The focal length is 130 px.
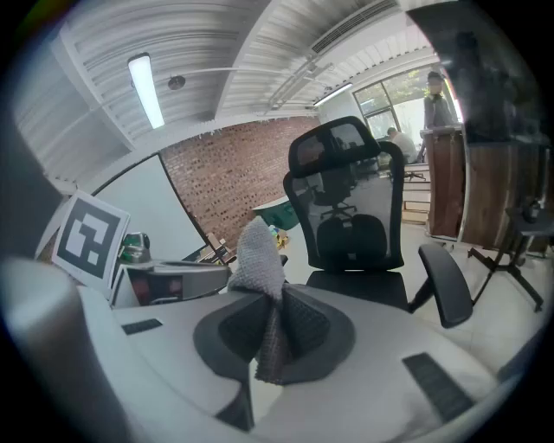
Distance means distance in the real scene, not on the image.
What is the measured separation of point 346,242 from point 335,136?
431mm

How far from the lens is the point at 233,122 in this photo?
7.345 feet

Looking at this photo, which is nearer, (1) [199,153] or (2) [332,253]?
(2) [332,253]

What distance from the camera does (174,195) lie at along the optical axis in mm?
840

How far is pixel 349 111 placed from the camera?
2.548 meters

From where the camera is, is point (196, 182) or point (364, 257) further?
point (196, 182)

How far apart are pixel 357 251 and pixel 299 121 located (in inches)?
149.52

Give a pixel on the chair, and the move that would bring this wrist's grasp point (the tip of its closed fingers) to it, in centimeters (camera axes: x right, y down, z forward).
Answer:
(351, 208), offset (30.0, -10.0, 37.5)

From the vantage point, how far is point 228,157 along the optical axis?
2273mm

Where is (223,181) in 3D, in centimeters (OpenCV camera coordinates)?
(-100.5, -73.5, 227.8)

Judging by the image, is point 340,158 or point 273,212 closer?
point 340,158

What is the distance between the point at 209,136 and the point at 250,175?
111.7 cm

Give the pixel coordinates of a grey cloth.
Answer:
(260, 286)

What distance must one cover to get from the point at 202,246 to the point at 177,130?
2.332m

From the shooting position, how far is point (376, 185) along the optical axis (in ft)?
1.281

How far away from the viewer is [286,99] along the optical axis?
218.9 cm

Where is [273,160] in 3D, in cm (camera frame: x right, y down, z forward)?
(-10.3, -133.9, 274.8)

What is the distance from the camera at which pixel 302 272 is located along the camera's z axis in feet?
4.396

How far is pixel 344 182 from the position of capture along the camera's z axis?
45.7 centimetres
